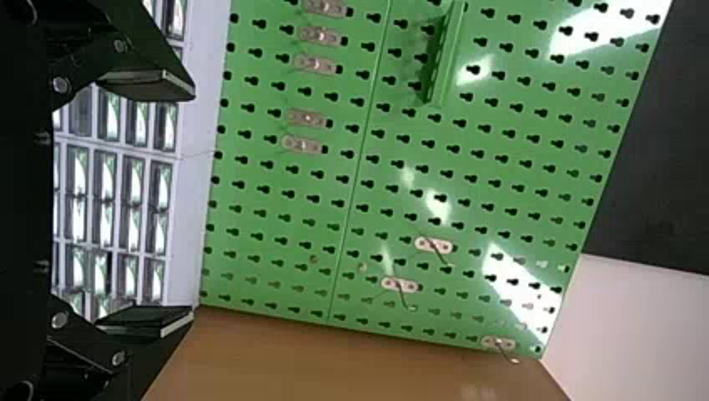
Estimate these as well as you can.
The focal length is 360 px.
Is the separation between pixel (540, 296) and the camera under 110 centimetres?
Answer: Yes
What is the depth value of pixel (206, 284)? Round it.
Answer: ~85 centimetres
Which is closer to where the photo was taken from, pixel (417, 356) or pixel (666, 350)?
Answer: Pixel (417, 356)
